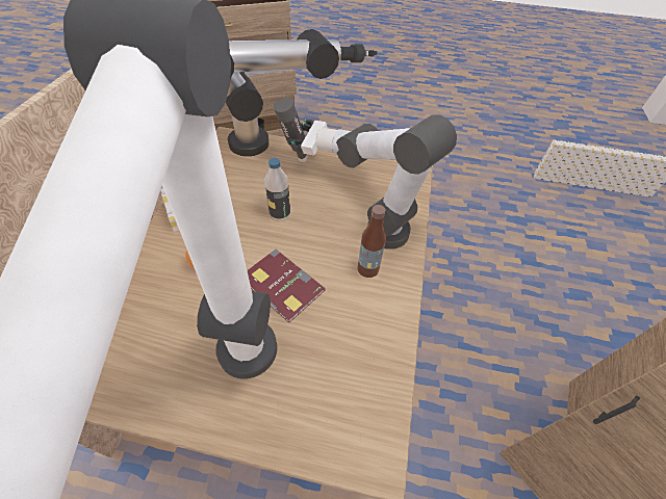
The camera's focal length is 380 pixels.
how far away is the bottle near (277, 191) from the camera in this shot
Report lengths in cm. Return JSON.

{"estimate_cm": 103.6}

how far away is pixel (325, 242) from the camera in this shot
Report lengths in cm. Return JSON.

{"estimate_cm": 108.7}

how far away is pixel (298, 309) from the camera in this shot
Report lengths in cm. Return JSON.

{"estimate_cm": 93.3}

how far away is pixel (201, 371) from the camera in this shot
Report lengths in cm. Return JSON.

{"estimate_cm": 84.1}

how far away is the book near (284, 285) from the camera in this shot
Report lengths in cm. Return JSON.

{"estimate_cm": 97.6}

